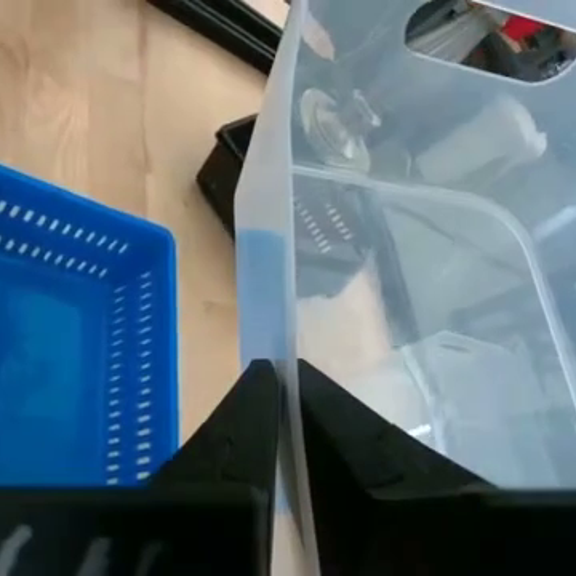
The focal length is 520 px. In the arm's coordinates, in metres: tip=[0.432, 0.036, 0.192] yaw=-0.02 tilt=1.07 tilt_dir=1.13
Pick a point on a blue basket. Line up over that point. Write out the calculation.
Blue basket: at (48, 397)
Going straight down, the gripper lands at: (1, 508)
Error right in the image ≈ 0.012 m
Error up in the image ≈ 0.057 m
Image right, in the arm's axes = (cos(yaw), sin(yaw)) = (cos(-0.02), sin(-0.02)) = (1.000, -0.020)
Image up, in the arm's axes = (-sin(yaw), cos(yaw)) = (0.020, 1.000)
Move = error right × image right + error up × image up = 0.012 × (1.000, -0.020) + 0.057 × (0.020, 1.000) = (0.013, 0.057) m
Target = tip + move = (0.432, 0.036) + (0.013, 0.057) = (0.445, 0.093) m
Length of the move = √(0.013² + 0.057²) = 0.058 m
Lined up before moving (within 0.02 m)? 0.058 ≥ 0.02, so no
